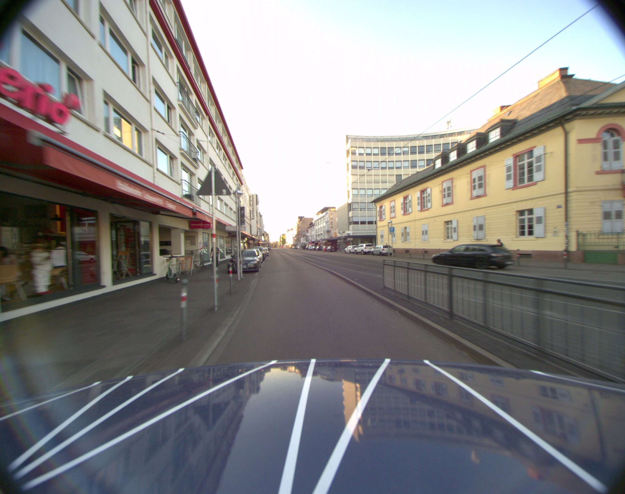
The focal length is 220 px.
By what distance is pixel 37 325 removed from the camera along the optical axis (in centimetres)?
485

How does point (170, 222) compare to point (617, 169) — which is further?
point (617, 169)

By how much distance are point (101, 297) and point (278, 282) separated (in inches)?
238

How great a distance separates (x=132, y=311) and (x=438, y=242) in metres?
26.1

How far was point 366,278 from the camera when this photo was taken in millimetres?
9933

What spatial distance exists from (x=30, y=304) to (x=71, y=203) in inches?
102

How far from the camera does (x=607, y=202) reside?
12.9 m

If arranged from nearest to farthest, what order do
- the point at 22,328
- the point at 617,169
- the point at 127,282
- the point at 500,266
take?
the point at 22,328 < the point at 127,282 < the point at 500,266 < the point at 617,169

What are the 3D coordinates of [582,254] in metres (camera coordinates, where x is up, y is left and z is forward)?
(-0.27, -15.82, 12.92)

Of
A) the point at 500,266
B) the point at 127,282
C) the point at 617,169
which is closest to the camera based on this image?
the point at 127,282

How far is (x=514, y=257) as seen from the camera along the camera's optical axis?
34.9 ft

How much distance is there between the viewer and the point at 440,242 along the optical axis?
23.9m

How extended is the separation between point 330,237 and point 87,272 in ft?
229

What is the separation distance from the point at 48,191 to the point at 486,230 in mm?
24845

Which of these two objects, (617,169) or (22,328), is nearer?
(22,328)

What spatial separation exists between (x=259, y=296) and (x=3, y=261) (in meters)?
6.04

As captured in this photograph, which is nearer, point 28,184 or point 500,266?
point 28,184

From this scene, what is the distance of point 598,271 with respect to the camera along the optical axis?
34.3 ft

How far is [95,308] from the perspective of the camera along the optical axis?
618 cm

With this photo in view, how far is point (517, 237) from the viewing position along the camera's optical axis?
16.3 metres

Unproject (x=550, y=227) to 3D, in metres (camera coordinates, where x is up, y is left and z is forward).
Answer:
(1.44, -15.43, 14.28)

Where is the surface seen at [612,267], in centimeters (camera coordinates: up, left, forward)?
(-94, -1523, 1120)

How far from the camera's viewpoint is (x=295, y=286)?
9234 millimetres
